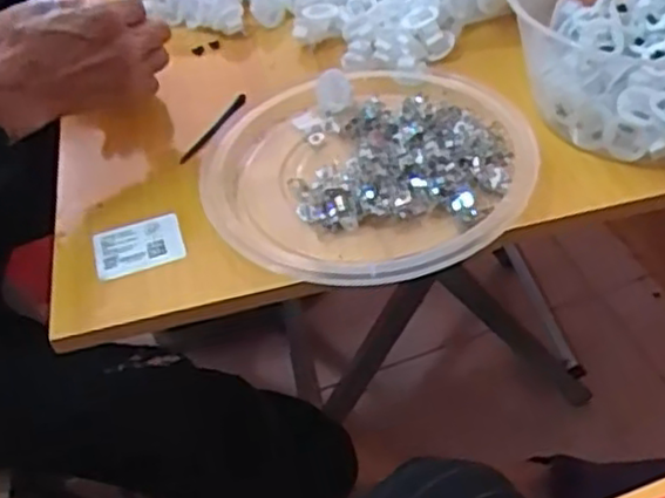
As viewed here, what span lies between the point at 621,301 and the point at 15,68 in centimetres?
92.6

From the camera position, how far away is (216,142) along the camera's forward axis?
667mm

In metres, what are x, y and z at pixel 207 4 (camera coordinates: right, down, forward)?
(-0.119, -0.234, 0.801)

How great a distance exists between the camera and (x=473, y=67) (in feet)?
2.392

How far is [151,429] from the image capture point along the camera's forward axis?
726 millimetres

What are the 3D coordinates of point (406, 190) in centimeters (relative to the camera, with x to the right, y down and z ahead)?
(5.3, -4.1, 57.6)

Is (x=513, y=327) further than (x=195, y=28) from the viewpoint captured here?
Yes

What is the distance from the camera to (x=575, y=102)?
0.599 meters

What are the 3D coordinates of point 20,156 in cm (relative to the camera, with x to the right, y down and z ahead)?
(-21.6, -6.4, 59.0)

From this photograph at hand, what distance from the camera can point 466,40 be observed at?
2.381 feet

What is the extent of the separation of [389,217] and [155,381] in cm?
28.0

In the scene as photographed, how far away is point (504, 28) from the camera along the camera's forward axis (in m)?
0.742

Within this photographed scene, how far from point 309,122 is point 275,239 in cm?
13.1

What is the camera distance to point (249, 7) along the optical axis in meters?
0.783

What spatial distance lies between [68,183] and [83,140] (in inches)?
3.05

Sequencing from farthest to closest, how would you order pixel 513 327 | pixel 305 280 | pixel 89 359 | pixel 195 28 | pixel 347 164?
1. pixel 513 327
2. pixel 195 28
3. pixel 89 359
4. pixel 347 164
5. pixel 305 280

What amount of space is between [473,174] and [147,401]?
349mm

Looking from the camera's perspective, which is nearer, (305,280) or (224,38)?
(305,280)

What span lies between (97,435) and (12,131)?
288 mm

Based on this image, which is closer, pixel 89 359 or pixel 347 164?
pixel 347 164

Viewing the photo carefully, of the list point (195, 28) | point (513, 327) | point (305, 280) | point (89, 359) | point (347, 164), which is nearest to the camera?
point (305, 280)

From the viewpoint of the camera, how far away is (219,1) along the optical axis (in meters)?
0.795

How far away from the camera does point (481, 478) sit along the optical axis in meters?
0.452
